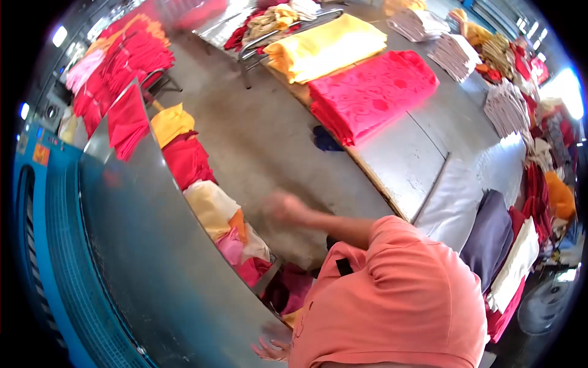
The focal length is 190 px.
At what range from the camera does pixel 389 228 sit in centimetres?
29.3

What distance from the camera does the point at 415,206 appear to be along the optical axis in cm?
64.8

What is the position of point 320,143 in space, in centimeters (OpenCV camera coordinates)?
(14.4, -33.8, 140.9)

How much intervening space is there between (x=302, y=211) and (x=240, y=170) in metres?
1.11

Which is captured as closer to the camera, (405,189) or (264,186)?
(405,189)

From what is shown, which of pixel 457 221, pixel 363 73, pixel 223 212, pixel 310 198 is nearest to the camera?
pixel 457 221

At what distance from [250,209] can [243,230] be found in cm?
29.0

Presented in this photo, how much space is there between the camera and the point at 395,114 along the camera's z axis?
2.195 ft

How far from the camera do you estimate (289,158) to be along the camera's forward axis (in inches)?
55.09

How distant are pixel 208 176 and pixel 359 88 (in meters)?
1.01

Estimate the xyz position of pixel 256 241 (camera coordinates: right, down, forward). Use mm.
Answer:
(-281, 333, 1125)

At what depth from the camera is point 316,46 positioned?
2.107ft

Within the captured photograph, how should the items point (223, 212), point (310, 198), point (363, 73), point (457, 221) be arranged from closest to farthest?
1. point (457, 221)
2. point (363, 73)
3. point (223, 212)
4. point (310, 198)

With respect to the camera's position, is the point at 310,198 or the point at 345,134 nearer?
the point at 345,134

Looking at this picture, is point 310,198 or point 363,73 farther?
point 310,198

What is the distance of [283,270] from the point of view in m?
1.11

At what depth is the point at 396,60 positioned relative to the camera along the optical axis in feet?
2.41

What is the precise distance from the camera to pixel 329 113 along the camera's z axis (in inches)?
26.39

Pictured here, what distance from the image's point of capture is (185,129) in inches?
45.99

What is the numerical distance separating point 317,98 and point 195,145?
951 millimetres

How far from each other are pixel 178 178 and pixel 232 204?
0.40m

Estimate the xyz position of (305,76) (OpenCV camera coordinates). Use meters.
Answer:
(0.014, -0.470, 0.700)

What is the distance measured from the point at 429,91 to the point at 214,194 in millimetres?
1307
